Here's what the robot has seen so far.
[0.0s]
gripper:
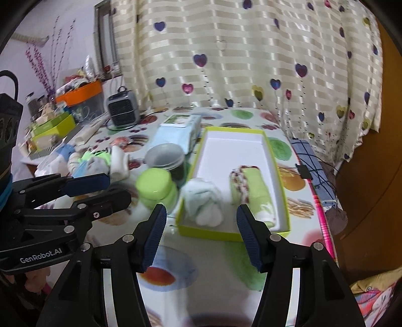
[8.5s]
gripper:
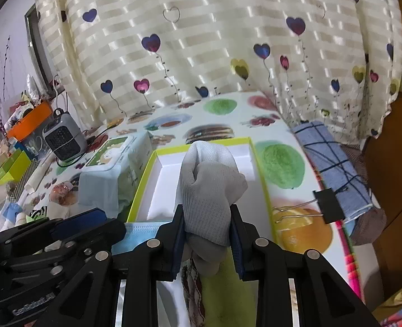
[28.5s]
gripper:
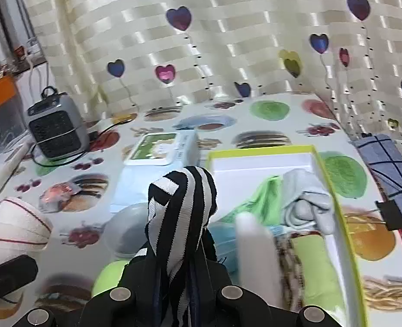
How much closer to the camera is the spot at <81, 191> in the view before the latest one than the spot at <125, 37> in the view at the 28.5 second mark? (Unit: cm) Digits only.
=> 37.0
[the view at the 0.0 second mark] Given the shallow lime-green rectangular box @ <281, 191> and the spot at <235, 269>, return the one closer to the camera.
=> spot at <235, 269>
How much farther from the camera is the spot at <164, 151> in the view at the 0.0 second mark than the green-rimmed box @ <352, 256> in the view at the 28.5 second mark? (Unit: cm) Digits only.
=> 6.7
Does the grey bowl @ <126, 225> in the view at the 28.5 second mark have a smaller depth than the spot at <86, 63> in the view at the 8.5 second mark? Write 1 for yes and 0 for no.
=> 1
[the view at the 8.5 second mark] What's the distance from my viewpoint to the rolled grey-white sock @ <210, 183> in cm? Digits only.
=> 10.3
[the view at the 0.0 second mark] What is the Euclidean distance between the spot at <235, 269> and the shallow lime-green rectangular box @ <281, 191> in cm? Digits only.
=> 13.7
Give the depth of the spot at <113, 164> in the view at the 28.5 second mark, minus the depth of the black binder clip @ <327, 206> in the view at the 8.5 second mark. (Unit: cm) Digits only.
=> 30.0
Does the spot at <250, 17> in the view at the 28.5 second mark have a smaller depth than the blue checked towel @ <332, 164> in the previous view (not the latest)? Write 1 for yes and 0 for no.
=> 0
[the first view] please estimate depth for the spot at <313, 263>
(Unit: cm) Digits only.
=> 4.9
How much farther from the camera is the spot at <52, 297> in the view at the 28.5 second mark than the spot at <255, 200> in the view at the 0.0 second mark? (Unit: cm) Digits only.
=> 3.9
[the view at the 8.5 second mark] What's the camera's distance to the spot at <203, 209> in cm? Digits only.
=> 9.7
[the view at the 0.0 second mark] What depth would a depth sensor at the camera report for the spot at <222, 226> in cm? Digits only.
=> 21.3
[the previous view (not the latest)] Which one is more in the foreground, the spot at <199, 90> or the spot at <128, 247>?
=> spot at <128, 247>
